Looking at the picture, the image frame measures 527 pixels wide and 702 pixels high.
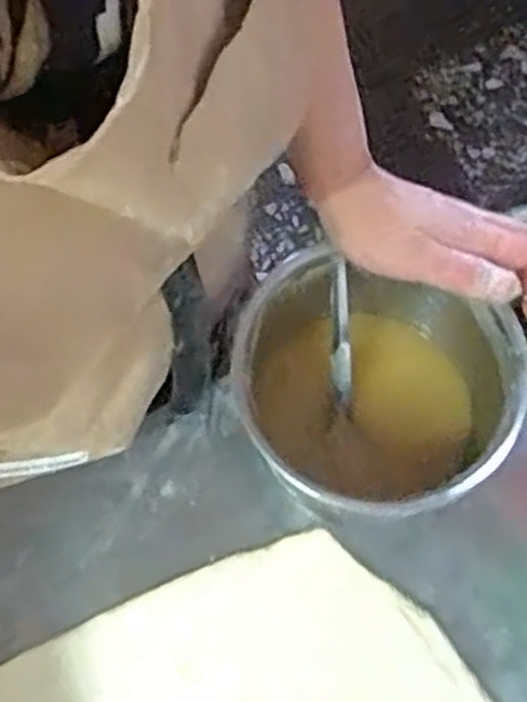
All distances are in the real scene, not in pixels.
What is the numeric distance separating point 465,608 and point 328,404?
14.9 centimetres

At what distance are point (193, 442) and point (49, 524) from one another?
0.113 m

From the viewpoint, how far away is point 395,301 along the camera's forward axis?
0.520 metres

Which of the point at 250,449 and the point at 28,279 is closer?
the point at 28,279

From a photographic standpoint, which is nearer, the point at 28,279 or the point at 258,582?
the point at 28,279

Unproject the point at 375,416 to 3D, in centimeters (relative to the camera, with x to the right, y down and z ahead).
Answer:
(7.4, 4.3, 55.1)

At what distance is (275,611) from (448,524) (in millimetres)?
120

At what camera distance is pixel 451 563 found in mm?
510

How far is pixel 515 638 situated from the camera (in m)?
0.496

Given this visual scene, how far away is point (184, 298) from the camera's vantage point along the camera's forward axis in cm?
45.1

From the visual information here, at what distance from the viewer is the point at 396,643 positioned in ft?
1.596

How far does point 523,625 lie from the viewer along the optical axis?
499 mm

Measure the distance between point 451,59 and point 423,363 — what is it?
4.036ft

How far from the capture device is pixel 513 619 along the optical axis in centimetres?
50.0

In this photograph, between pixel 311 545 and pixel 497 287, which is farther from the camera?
pixel 311 545

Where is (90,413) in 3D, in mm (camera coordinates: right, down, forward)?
(-90, 33, 439)

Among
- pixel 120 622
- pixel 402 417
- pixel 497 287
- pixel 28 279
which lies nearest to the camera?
pixel 28 279

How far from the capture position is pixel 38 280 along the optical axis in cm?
29.1

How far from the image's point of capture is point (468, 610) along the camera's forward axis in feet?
1.637

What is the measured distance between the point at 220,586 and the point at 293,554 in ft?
0.157

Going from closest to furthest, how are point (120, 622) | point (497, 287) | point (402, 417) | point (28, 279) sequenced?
point (28, 279) → point (497, 287) → point (120, 622) → point (402, 417)

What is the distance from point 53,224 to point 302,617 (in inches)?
12.12

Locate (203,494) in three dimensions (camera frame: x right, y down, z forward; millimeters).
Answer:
(-38, 90, 527)
